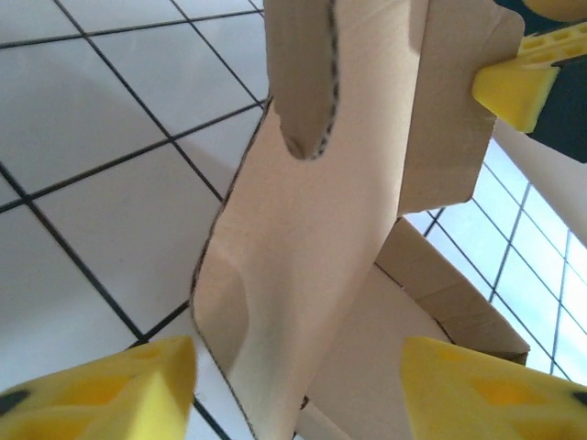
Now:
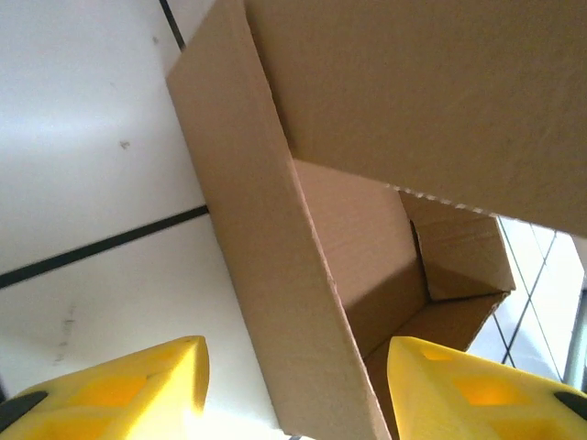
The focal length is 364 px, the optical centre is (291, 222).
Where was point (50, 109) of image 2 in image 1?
out of view
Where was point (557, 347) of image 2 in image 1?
out of view
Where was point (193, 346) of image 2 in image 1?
on the gripper
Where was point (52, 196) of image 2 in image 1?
out of view
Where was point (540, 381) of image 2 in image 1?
on the gripper
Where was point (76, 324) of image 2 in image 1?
out of view
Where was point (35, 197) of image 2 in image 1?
out of view
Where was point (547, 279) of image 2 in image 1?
[567, 322]
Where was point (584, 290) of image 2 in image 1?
out of view
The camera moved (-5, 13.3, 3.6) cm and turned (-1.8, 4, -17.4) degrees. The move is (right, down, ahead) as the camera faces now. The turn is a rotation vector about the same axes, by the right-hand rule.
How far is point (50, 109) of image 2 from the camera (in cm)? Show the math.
In image 1: out of view, so can't triangulate
Estimated depth: about 11.6 cm
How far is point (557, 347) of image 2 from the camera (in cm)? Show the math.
In image 1: out of view, so can't triangulate
Estimated depth: about 40.2 cm
